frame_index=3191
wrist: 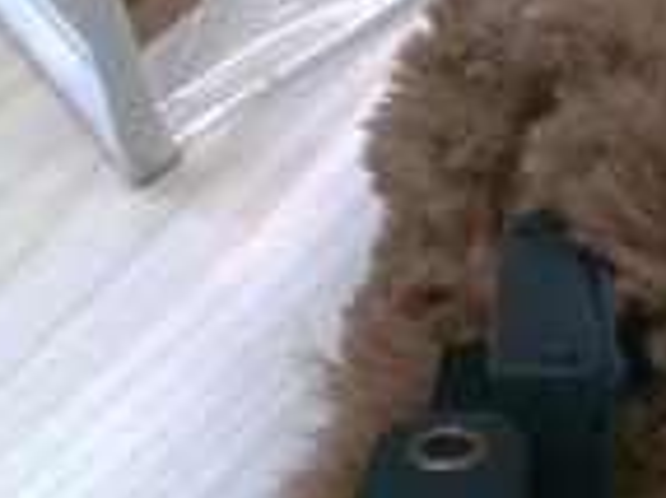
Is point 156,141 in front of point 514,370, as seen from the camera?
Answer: no
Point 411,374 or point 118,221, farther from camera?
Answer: point 118,221
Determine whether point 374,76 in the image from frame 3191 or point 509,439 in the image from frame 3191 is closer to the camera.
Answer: point 509,439 in the image from frame 3191
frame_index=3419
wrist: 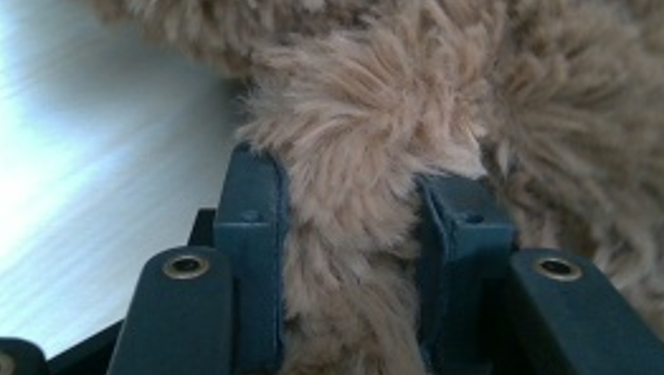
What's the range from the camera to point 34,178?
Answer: 0.142 m
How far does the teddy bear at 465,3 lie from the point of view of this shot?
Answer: 0.108 m
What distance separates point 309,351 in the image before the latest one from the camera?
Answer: 0.186 m
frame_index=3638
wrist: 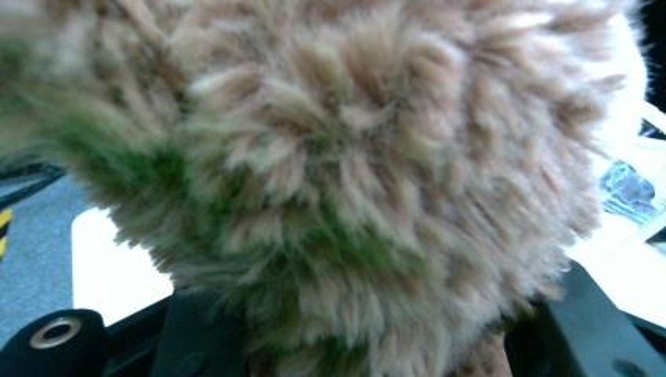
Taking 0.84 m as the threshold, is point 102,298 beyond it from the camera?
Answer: no
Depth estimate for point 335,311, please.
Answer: 0.060 m
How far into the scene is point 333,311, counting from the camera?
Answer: 0.060 m
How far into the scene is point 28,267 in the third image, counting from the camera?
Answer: 1.086 m
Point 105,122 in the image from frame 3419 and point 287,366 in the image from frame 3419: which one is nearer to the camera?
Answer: point 287,366 in the image from frame 3419
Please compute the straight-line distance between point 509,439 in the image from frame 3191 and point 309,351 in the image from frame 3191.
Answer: 0.116 m
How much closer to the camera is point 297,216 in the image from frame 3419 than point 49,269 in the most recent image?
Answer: 0.992 m
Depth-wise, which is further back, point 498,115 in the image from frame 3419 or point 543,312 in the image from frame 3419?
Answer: point 498,115 in the image from frame 3419
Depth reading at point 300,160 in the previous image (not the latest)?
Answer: 0.095 m
